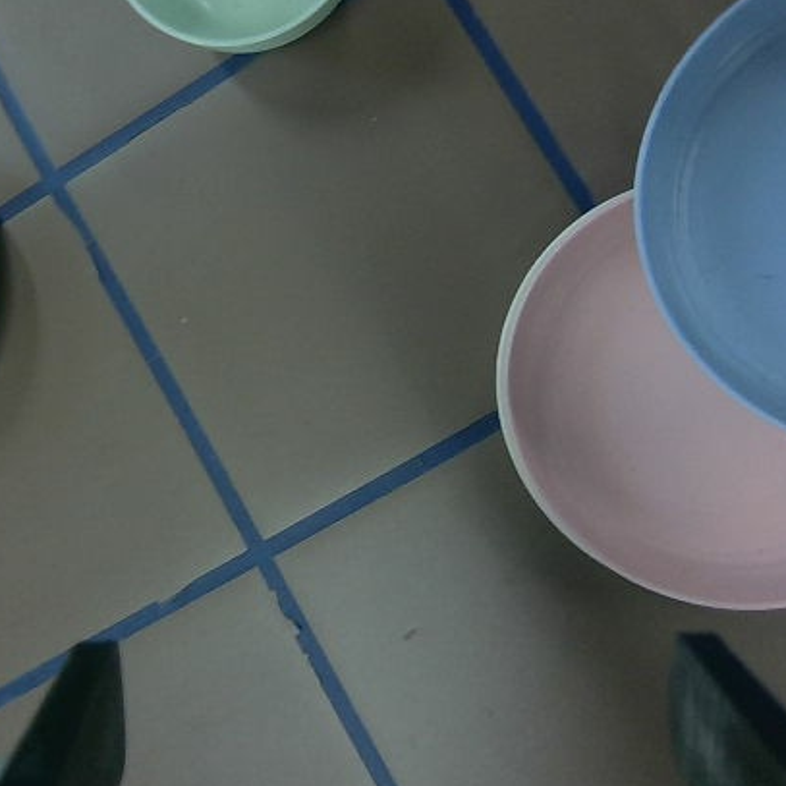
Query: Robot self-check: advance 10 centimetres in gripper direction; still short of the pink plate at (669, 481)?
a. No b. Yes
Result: b
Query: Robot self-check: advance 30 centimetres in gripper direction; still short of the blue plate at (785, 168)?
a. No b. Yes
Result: a
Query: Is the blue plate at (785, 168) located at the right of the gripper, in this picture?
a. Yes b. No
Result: a
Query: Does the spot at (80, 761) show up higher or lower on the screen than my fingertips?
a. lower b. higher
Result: a
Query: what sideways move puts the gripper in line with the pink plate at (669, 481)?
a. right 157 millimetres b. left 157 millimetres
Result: a
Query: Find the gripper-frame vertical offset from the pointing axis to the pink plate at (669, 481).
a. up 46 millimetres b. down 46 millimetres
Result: b
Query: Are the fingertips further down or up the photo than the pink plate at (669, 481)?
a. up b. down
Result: b
